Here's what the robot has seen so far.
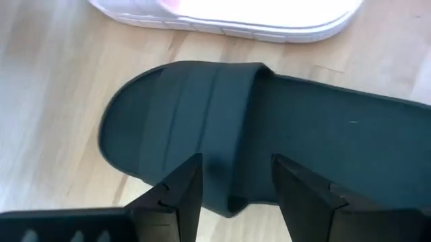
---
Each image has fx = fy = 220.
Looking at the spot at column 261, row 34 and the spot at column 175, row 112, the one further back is the spot at column 261, row 34.
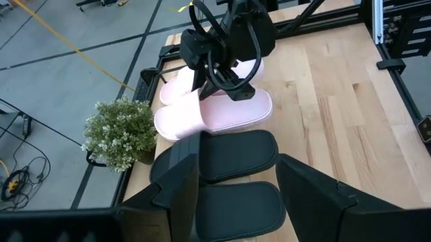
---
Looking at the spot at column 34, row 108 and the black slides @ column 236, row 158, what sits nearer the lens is the black slides @ column 236, row 158.
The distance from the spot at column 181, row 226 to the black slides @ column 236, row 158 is 31 cm.
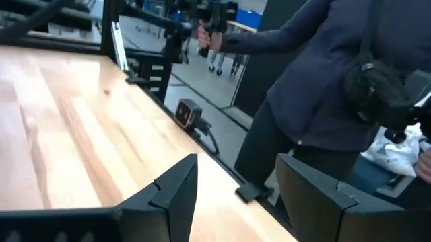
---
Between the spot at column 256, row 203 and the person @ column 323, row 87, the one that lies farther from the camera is the person @ column 323, row 87.
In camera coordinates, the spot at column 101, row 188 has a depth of 26 cm.
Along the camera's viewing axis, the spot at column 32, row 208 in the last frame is 21 cm out.
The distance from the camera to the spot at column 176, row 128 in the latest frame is 43 cm.
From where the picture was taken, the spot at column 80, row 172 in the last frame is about 27 cm away.
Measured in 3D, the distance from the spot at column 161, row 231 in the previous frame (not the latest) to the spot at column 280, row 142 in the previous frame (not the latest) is 53 cm.
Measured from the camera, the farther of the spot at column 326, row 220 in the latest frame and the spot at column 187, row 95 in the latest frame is the spot at column 187, row 95 in the latest frame.
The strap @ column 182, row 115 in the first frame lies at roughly 13 cm from the camera.
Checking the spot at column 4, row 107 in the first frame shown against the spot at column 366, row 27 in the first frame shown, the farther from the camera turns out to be the spot at column 4, row 107 in the first frame shown.
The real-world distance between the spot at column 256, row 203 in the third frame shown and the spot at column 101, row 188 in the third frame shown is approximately 20 cm.
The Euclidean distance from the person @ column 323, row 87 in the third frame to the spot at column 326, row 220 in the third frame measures 55 cm.
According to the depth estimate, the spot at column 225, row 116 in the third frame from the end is 12 cm from the camera.
